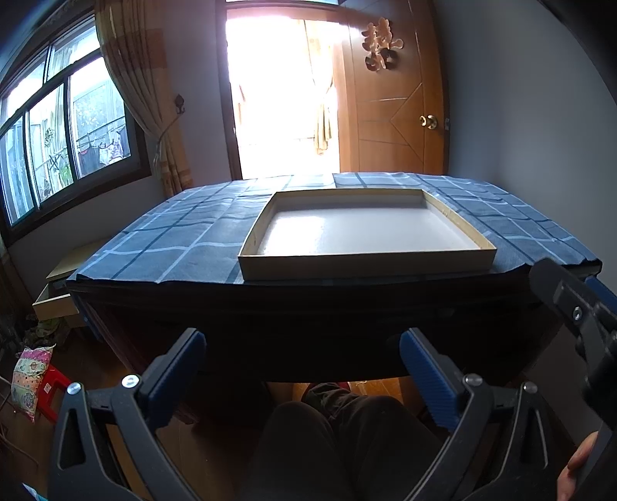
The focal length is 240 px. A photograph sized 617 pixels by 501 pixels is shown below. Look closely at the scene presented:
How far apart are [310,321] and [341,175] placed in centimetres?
51.8

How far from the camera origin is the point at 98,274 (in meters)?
0.281

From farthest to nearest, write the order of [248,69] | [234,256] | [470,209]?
[248,69] → [470,209] → [234,256]

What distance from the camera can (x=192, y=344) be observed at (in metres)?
0.096

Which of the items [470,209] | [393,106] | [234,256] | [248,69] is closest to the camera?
[234,256]

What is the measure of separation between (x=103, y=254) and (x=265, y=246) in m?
0.344

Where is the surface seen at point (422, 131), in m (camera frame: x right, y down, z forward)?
(0.566, -0.616, 0.868)

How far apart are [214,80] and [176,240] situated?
134.5cm

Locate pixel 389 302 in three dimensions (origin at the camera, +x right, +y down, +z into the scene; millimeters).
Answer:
(95, 42, 238)

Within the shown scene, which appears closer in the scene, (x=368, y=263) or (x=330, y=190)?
(x=368, y=263)

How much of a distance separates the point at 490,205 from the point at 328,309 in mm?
477

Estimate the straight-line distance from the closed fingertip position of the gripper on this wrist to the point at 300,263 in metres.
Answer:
0.109

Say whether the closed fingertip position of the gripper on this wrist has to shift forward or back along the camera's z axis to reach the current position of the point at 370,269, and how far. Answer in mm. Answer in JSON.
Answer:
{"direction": "forward", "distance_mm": 102}

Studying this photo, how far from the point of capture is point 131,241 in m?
0.377

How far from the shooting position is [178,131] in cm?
112.5

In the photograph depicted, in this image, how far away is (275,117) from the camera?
2.032 metres

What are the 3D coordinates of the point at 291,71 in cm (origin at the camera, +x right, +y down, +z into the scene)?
(-10.0, -192.1, 179.1)

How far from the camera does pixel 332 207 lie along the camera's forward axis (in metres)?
0.414

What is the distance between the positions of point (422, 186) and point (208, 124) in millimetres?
1307

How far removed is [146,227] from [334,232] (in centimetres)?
40.1

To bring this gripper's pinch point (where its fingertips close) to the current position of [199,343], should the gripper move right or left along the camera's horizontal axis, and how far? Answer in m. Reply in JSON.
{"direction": "left", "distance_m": 0.049}

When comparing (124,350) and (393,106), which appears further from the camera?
(393,106)

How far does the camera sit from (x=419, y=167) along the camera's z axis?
0.984 metres

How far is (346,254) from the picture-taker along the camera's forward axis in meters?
0.226

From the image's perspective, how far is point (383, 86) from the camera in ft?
3.090

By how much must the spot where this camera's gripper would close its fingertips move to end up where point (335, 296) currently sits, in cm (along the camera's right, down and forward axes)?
(3.5, 0.0, 10.8)

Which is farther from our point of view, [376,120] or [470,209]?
[376,120]
